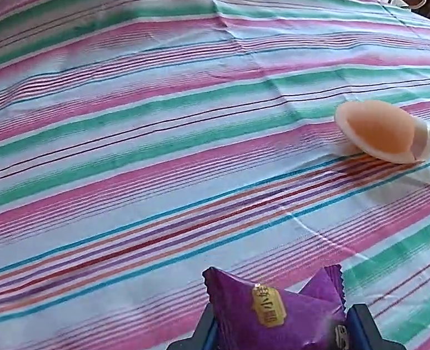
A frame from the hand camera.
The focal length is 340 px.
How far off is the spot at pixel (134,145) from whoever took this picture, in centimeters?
23.6 cm
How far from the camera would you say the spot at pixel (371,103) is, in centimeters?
24.7 cm
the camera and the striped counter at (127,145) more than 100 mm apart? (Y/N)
Y
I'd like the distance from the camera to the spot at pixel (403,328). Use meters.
0.160 m
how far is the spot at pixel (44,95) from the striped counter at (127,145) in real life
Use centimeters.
10.3 cm
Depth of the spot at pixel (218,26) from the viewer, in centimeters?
34.9 cm
